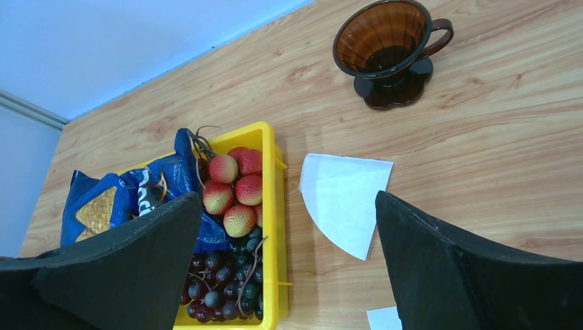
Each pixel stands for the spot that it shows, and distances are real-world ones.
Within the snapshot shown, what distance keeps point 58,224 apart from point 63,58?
1.225ft

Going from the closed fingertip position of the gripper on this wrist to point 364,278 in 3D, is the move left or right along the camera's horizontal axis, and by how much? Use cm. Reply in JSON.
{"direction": "right", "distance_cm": 8.7}

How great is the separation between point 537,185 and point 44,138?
107.3 cm

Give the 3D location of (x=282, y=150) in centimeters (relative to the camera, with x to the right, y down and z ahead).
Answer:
(-0.8, -1.9, 43.0)

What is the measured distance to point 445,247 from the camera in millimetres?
82

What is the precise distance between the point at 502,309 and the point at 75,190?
51.8 cm

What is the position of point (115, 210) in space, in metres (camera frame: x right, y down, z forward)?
(-0.222, 0.060, 0.376)

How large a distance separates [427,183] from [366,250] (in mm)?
99

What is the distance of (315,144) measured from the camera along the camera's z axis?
0.41 m

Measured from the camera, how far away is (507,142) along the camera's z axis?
297 millimetres

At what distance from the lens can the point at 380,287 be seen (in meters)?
0.30

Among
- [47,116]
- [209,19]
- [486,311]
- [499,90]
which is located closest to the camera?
[486,311]

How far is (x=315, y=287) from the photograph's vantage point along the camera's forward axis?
0.33 metres

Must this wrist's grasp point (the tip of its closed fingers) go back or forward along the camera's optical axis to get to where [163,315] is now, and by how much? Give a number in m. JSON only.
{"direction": "back", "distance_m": 0.045}

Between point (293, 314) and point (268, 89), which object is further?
point (268, 89)

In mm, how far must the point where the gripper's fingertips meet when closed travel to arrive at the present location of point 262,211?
209

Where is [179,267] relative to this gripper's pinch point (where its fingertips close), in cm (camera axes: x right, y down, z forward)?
(-3.9, 2.4, -3.0)

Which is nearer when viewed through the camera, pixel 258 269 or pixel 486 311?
pixel 486 311

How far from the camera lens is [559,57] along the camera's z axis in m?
0.30

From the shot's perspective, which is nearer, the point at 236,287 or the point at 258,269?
the point at 258,269

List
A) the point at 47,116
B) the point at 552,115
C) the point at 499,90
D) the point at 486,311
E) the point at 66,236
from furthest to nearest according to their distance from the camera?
the point at 47,116, the point at 66,236, the point at 499,90, the point at 552,115, the point at 486,311

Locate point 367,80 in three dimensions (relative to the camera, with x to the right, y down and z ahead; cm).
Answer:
(10.5, -11.0, 39.1)

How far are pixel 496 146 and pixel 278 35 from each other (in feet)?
1.29

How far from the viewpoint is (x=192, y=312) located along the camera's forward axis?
13.68 inches

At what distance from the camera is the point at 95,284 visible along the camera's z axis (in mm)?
69

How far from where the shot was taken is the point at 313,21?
1.653 ft

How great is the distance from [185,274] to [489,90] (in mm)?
356
